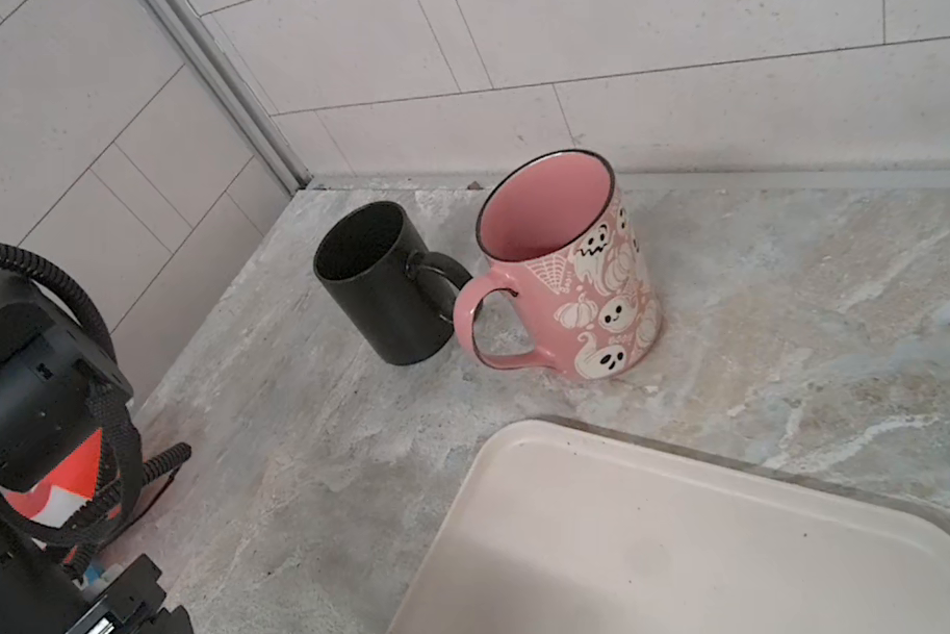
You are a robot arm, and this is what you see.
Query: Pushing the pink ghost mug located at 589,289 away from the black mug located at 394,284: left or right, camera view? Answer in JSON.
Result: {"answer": "right"}
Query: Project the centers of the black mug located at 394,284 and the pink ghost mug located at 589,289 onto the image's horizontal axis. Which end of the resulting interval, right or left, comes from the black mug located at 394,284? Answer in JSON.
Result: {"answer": "left"}
